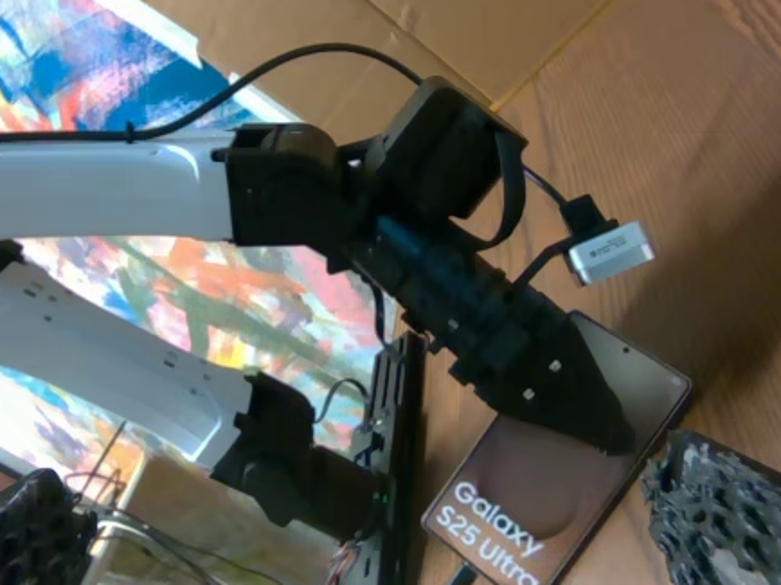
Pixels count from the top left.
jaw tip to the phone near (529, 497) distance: 28.5 centimetres
